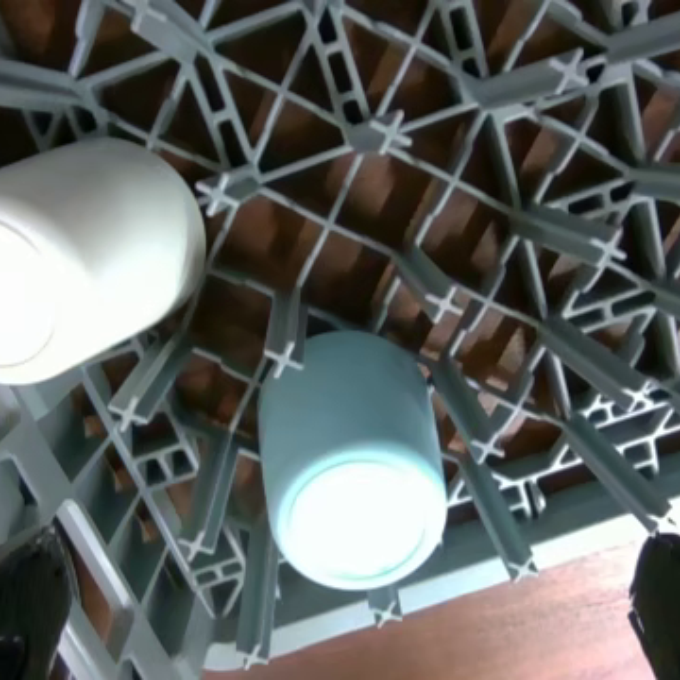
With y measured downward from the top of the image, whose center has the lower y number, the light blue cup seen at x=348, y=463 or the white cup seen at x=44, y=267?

the white cup

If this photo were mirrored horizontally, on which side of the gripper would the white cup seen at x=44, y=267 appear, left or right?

right

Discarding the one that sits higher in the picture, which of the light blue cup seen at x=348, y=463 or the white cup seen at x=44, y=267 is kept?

the light blue cup

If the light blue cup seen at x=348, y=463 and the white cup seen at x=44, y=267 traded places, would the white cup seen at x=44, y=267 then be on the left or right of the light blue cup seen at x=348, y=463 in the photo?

right

